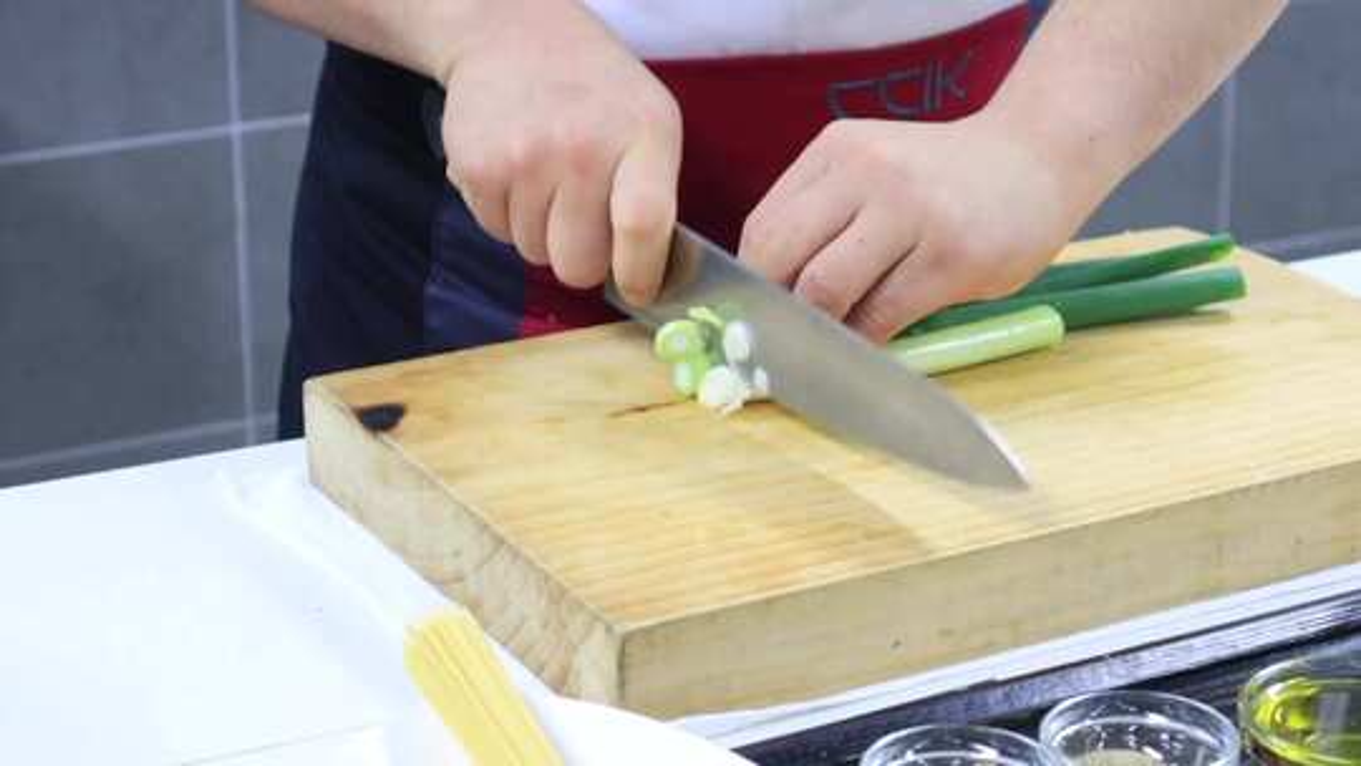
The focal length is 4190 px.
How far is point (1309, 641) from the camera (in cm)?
174.0
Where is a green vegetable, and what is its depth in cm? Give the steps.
Location: (1107, 301)
Edges: (908, 331), (1243, 285)
Span in pixels = √((1243 - 908)² + (331 - 285)²) = 338 px
Physical span ≈ 16.0 cm
Depth = focal length × physical span / span in pixels = 4190 × 16.0 / 338 = 198.3 cm
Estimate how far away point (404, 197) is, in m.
2.135
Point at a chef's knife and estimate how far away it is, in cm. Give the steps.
Location: (815, 361)
Edges: (422, 114), (1022, 487)
Span in pixels = √((1022 - 422)² + (487 - 114)²) = 706 px
Physical span ≈ 30.5 cm
Depth = focal length × physical span / span in pixels = 4190 × 30.5 / 706 = 181.0 cm
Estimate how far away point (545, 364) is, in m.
1.938
